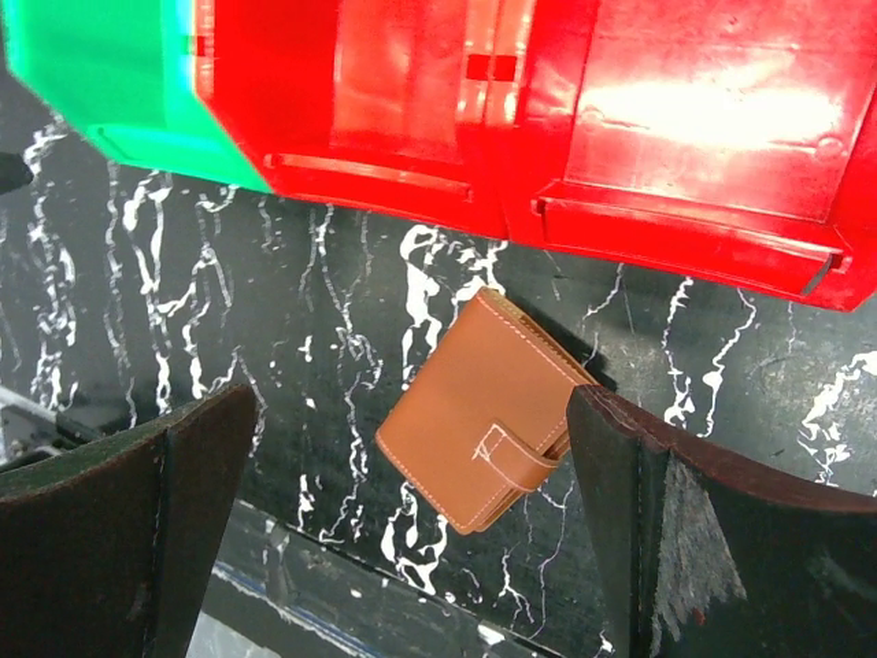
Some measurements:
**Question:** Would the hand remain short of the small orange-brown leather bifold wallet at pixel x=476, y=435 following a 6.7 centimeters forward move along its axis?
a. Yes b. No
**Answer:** b. No

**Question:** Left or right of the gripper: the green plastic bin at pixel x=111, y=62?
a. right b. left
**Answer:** b. left

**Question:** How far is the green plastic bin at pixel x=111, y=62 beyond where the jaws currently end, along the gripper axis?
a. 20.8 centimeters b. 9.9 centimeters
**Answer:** a. 20.8 centimeters

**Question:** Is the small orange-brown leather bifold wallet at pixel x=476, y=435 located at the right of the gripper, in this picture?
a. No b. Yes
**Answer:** b. Yes

